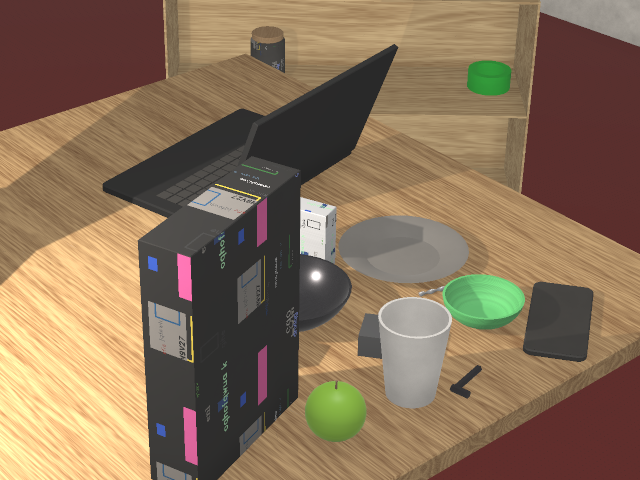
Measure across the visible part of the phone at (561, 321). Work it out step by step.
Physical size: about 7.1 cm
Opposite edges: (528, 317), (589, 325)
Apparent size = sqrt((589 - 528)^2 + (325 - 317)^2) = 62 px
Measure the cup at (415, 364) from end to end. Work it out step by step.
Physical size: about 11.9 cm
Opposite edges: (415, 297), (415, 407)
Apparent size = 407 - 297 = 110 px
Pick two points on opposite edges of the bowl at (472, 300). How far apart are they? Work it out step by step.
Physical size: about 9.5 cm
Opposite edges: (443, 297), (522, 306)
Apparent size = sqrt((522 - 443)^2 + (306 - 297)^2) = 80 px
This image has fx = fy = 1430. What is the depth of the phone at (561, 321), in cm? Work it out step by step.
Depth = focal length * physical size / apparent size = 1430 * 7.1 / 62 = 163.8 cm
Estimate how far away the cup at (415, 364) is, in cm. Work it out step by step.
Depth = focal length * physical size / apparent size = 1430 * 11.9 / 110 = 154.7 cm
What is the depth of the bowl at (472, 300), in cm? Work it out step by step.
Depth = focal length * physical size / apparent size = 1430 * 9.5 / 80 = 169.8 cm
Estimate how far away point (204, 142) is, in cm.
206.0
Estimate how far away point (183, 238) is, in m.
1.301
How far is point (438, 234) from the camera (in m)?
1.849
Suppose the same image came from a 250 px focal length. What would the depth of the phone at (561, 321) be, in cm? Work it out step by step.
Depth = focal length * physical size / apparent size = 250 * 7.1 / 62 = 28.6 cm
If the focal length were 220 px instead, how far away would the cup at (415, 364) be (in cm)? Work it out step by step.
Depth = focal length * physical size / apparent size = 220 * 11.9 / 110 = 23.8 cm
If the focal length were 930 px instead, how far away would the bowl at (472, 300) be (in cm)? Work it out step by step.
Depth = focal length * physical size / apparent size = 930 * 9.5 / 80 = 110.4 cm
